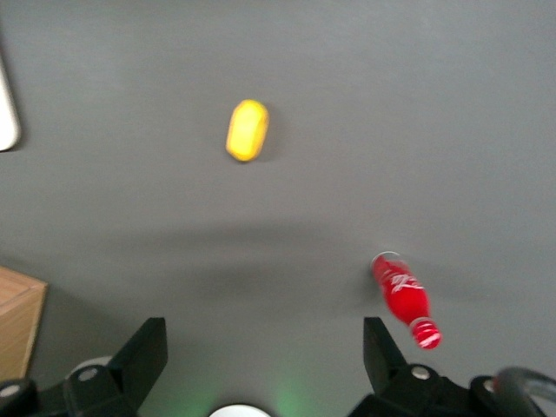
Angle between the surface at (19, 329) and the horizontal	90°
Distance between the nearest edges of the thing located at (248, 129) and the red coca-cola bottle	24 centimeters
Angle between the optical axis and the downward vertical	15°
